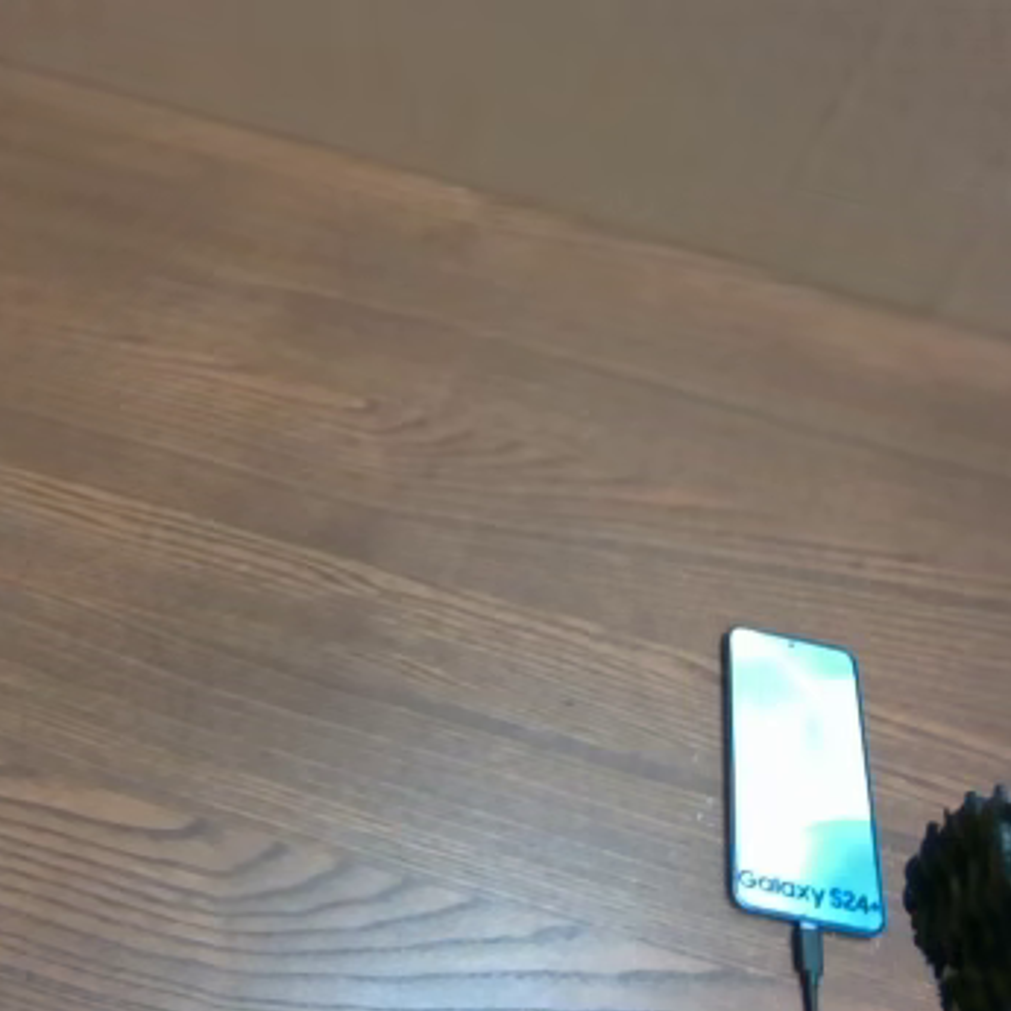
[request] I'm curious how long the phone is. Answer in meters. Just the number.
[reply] 0.15
